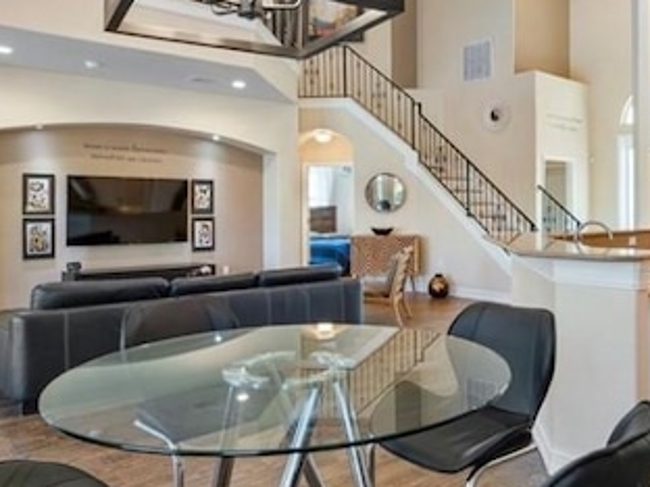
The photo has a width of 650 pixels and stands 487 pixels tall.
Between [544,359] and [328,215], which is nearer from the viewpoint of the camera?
[544,359]

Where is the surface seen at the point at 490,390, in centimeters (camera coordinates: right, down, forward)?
(49, 43, 189)

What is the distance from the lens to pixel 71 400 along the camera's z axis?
1.97m

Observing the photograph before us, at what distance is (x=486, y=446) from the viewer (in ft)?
6.85

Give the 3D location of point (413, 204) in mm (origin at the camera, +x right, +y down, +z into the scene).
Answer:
(1328, -577, 9440)

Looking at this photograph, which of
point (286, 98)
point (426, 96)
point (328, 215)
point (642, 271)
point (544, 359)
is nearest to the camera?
point (544, 359)

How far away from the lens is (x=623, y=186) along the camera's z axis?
9457 millimetres

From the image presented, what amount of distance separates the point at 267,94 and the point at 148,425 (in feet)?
23.5

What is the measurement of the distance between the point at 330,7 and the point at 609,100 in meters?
4.80

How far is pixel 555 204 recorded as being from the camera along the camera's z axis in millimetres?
9049

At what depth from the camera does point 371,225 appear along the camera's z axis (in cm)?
969

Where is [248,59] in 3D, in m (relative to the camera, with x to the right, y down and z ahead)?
(-0.79, -1.99, 7.01)

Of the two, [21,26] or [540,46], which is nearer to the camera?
[21,26]

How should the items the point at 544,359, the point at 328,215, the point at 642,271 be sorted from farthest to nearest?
the point at 328,215 > the point at 642,271 > the point at 544,359

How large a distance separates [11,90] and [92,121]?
33.8 inches

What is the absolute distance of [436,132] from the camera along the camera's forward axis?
9633 millimetres

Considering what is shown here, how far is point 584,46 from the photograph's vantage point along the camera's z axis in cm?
967

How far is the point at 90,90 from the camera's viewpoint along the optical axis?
762cm

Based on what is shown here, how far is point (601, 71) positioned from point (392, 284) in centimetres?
523

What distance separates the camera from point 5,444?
12.9 ft

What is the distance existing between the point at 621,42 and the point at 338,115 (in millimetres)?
4404

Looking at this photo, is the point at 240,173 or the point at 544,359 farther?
the point at 240,173

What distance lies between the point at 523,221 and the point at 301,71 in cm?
402
